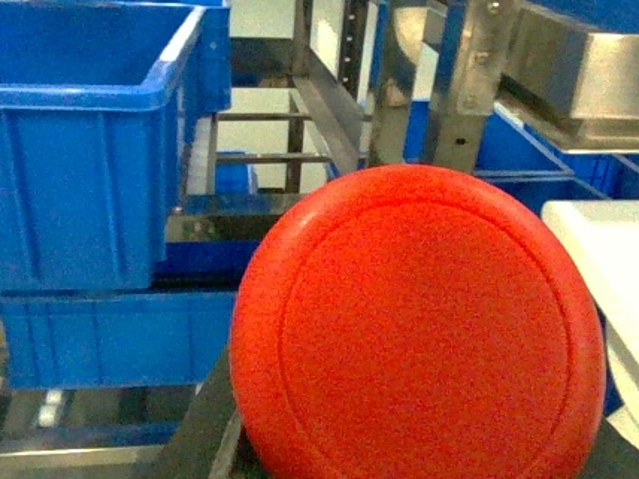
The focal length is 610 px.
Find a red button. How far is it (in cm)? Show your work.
Location: (418, 340)
Edges: (232, 340), (600, 340)
Span in the image = 600 - 232 = 368 px
Real span ≈ 4.0 cm
Distance = focal length * real span / span in the image = 610 * 4.0 / 368 = 6.6 cm
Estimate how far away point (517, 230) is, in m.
0.07
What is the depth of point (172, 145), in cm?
56.0
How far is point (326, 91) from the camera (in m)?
1.11
